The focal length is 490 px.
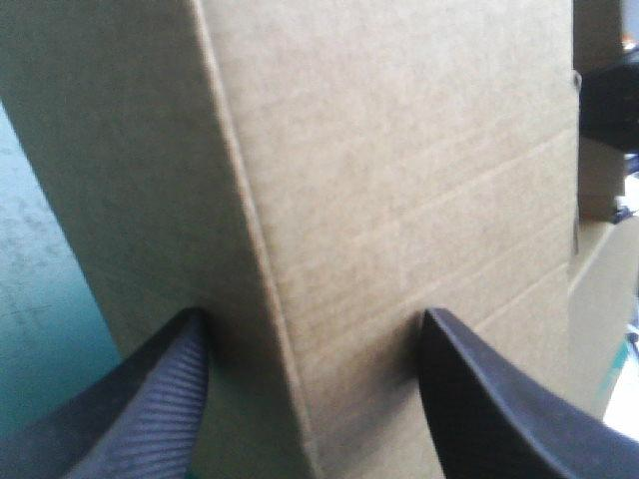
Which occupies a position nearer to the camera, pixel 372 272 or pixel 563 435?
pixel 563 435

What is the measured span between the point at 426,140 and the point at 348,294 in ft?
0.133

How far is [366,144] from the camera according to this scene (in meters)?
0.102

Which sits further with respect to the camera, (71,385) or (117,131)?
(71,385)

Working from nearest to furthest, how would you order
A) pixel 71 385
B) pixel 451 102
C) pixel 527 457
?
pixel 527 457 → pixel 451 102 → pixel 71 385

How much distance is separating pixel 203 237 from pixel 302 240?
2.2 centimetres

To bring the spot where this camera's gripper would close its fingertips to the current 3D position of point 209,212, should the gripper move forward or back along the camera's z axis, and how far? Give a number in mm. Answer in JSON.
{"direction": "back", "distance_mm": 25}

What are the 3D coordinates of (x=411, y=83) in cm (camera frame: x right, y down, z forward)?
(2.1, -2.9, 10.9)

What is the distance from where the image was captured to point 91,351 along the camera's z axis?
0.304 m

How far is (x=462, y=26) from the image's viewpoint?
11.8 centimetres

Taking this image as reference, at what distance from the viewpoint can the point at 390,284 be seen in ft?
0.371

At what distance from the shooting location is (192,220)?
102 mm

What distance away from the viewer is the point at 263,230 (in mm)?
88

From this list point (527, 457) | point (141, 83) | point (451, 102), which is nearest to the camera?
point (527, 457)

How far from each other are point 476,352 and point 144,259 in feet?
0.284

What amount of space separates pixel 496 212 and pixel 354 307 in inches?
2.24

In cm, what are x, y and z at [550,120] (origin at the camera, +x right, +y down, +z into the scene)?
(7.2, -2.9, 15.2)

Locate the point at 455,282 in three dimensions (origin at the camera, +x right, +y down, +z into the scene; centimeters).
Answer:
(3.7, 1.8, 13.0)

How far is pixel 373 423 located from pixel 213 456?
0.073 metres

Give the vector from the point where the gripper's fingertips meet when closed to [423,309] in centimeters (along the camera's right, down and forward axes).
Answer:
(2.5, -0.8, 0.3)

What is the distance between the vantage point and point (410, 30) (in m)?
0.107

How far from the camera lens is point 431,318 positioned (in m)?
0.109

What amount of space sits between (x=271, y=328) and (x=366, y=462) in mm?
47

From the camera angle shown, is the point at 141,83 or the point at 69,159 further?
the point at 69,159

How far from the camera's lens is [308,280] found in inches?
3.80

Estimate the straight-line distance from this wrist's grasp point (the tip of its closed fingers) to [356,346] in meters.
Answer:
0.014

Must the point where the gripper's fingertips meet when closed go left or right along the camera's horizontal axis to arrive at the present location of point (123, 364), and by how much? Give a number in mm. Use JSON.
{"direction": "left", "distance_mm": 36}
